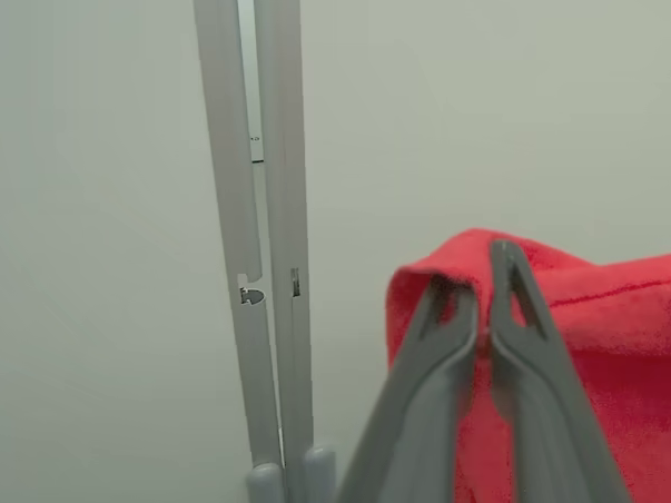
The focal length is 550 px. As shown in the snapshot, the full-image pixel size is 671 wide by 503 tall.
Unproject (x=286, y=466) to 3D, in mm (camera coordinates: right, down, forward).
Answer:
(-58, 275, 735)

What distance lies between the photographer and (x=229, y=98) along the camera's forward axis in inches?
19.47

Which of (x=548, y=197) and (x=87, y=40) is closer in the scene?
(x=87, y=40)

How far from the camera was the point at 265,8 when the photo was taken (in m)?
0.47

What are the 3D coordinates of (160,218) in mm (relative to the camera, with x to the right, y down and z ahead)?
(-151, -31, 530)

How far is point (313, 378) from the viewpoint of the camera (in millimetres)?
676

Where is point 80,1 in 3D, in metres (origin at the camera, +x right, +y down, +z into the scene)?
(-0.181, -0.182, 0.430)

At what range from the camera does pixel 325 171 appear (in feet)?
1.81

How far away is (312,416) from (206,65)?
0.43m

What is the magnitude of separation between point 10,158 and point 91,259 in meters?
0.10

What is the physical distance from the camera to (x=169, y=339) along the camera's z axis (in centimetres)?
59.4

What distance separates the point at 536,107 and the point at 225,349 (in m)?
0.43

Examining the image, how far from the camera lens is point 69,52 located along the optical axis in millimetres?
446

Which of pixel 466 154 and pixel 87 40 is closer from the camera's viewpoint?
pixel 87 40

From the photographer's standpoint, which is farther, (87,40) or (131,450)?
(131,450)

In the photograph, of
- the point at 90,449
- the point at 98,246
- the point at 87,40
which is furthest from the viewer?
the point at 90,449

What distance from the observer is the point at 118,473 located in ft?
2.15

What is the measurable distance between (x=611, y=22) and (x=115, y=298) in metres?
0.59

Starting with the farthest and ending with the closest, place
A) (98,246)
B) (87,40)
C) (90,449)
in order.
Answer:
1. (90,449)
2. (98,246)
3. (87,40)

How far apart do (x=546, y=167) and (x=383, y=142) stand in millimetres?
220

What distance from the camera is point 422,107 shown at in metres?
0.55

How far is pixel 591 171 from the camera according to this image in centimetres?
65.0

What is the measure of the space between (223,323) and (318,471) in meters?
0.26
